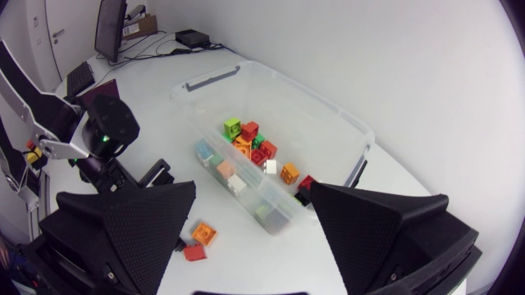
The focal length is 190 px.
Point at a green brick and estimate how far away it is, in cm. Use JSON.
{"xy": [232, 124], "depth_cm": 38.4}
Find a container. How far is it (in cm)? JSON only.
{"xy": [321, 138], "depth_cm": 31.1}
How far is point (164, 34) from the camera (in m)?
1.089
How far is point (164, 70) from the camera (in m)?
0.680
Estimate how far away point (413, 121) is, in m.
0.381
